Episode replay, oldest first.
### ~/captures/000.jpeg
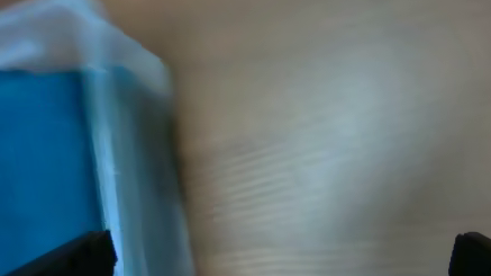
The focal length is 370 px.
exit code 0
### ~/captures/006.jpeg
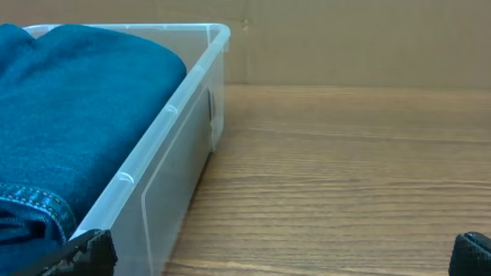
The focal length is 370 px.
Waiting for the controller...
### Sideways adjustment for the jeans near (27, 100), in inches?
Left by 8.5 inches.

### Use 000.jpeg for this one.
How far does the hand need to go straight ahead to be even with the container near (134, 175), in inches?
7.3 inches.

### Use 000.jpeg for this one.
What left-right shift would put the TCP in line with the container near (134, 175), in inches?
Left by 4.9 inches.

